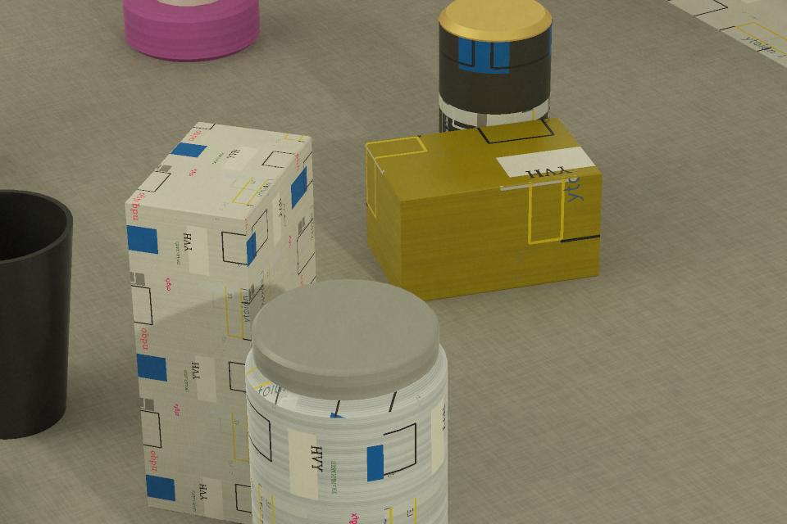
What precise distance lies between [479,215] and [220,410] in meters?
0.254

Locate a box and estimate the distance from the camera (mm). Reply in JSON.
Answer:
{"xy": [206, 300], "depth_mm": 1058}

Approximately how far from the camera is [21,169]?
1.452 metres

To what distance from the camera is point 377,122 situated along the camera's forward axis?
1.506 meters

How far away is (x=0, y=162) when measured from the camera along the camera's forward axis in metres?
1.461

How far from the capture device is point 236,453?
43.11 inches

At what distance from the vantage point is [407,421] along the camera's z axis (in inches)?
37.96

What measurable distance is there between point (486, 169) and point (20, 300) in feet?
0.962

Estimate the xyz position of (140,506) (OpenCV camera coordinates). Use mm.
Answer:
(-123, 119, 1129)

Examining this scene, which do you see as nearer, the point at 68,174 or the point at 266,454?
the point at 266,454

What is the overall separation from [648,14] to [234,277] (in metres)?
0.687

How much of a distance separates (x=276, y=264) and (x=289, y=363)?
0.134 meters

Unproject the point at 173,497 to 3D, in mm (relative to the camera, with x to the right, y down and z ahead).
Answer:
(-106, 114, 1120)

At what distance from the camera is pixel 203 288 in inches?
41.56

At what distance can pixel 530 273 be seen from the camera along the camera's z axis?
51.58 inches

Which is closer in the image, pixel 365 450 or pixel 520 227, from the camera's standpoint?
pixel 365 450

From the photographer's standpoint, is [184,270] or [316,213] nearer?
[184,270]

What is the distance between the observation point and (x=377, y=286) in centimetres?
100.8
